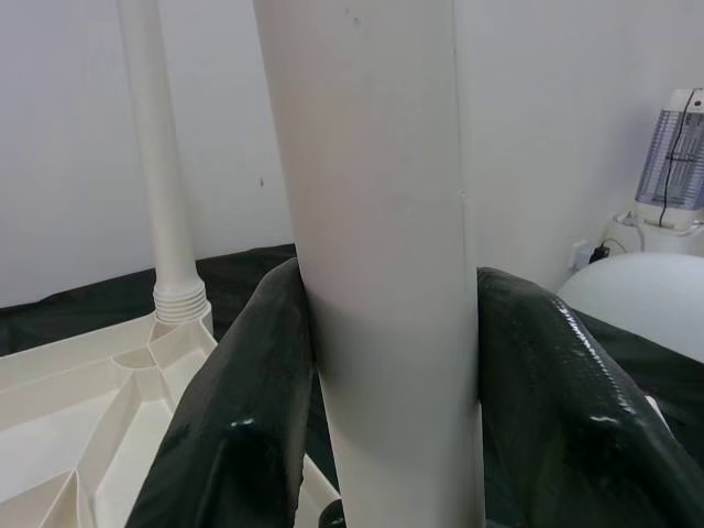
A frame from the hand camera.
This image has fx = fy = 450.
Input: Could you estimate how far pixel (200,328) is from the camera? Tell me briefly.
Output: The distance from the camera to pixel (200,328) is 15.7 inches.
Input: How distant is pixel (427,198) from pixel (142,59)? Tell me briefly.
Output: The distance from pixel (142,59) to pixel (427,198) is 13.8 inches.
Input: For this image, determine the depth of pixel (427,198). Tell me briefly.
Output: The depth of pixel (427,198) is 2.8 inches.
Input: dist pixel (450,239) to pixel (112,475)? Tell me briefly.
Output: The direct distance between pixel (450,239) and pixel (112,475) works out to 12.0 inches.
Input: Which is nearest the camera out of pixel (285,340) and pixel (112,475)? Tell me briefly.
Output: Between pixel (112,475) and pixel (285,340), the nearer to the camera turns out to be pixel (285,340).
